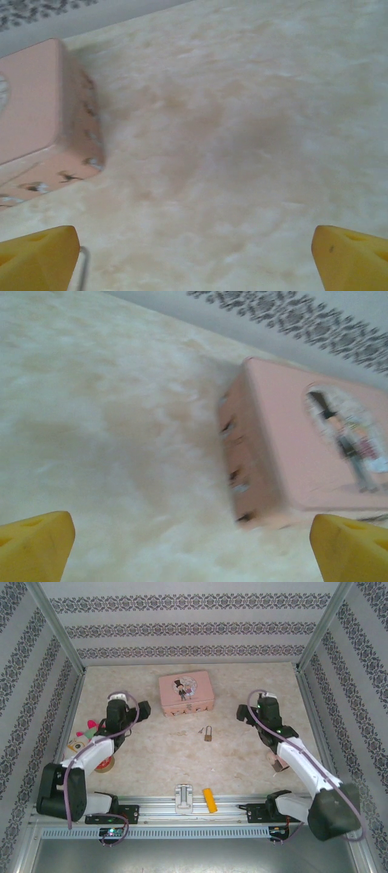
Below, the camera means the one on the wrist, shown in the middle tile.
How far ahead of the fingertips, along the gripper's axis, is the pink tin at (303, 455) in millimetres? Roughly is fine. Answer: 122 millimeters.
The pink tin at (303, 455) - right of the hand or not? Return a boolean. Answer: True
